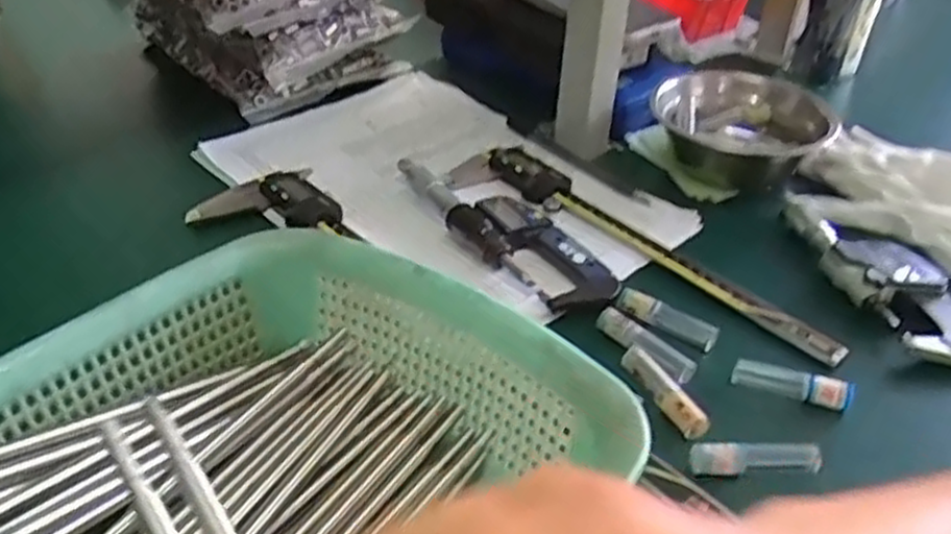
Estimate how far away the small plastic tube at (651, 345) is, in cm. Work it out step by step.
Edge pixels: (599, 314), (692, 377)
Actual span ≈ 6.0 cm
Apparent span = √((692 - 599)² + (377 - 314)²) = 112 px
Focal length ≈ 810 px
Distance = focal length × actual span / apparent span = 810 × 6.0 / 112 = 43.4 cm
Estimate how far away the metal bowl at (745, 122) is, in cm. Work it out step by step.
Edge pixels: (650, 109), (841, 126)
Actual span ≈ 13.8 cm
Apparent span = √((841 - 650)² + (126 - 109)²) = 192 px
Distance = focal length × actual span / apparent span = 810 × 13.8 / 192 = 58.2 cm
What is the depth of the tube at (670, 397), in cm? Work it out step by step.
Edge pixels: (628, 348), (703, 435)
Actual span ≈ 5.8 cm
Apparent span = √((703 - 628)² + (435 - 348)²) = 115 px
Distance = focal length × actual span / apparent span = 810 × 5.8 / 115 = 40.9 cm
